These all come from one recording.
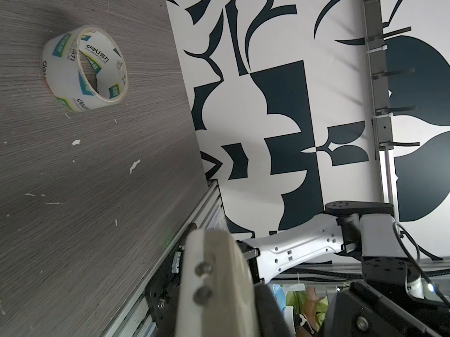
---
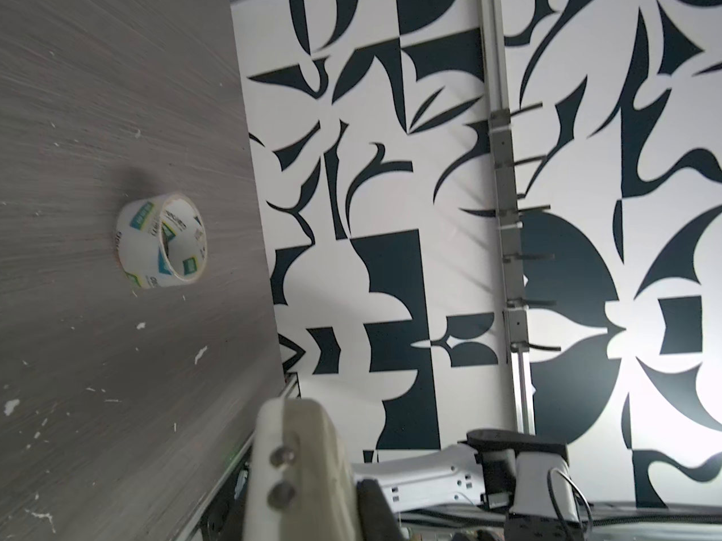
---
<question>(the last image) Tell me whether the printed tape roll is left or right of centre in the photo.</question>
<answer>Left.</answer>
